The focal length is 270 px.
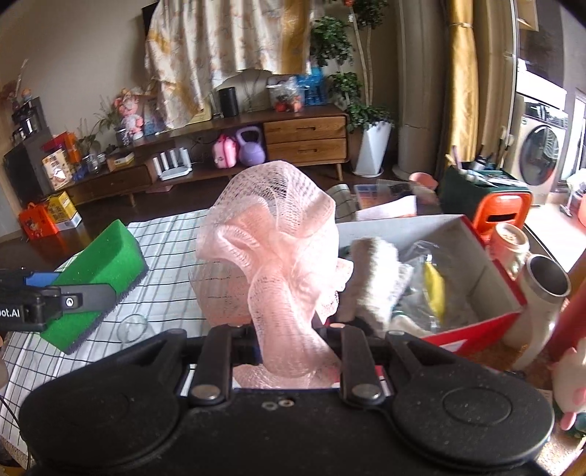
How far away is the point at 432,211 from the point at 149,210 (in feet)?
5.788

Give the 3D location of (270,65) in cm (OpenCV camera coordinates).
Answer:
(-10.6, -112.1, 139.5)

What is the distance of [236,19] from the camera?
3.917ft

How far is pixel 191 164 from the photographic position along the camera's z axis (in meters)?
1.828

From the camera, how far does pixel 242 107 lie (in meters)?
1.710

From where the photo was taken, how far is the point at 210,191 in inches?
70.64

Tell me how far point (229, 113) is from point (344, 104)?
29.91 inches

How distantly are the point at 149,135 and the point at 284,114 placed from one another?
997 millimetres

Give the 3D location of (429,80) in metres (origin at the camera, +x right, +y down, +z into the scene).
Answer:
(0.818, -0.969, 1.193)

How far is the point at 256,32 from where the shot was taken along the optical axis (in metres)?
1.257

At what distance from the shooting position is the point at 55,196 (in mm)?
1547

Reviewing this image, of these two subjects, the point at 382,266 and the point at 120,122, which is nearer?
the point at 382,266

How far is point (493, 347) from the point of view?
0.300 metres

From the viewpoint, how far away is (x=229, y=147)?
1.593m

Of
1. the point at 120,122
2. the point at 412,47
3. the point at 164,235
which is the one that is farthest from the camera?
the point at 120,122

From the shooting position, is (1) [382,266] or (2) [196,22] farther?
(2) [196,22]

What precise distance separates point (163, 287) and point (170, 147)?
62.37 inches

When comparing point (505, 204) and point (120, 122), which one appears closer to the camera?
point (505, 204)

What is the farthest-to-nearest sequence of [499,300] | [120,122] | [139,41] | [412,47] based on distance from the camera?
[120,122] → [139,41] → [412,47] → [499,300]

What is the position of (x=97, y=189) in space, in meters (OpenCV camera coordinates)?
(-1.436, -0.449, 1.658)

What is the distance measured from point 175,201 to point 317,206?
1848 millimetres

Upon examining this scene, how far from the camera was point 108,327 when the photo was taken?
1.350 ft

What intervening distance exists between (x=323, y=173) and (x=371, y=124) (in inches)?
19.28
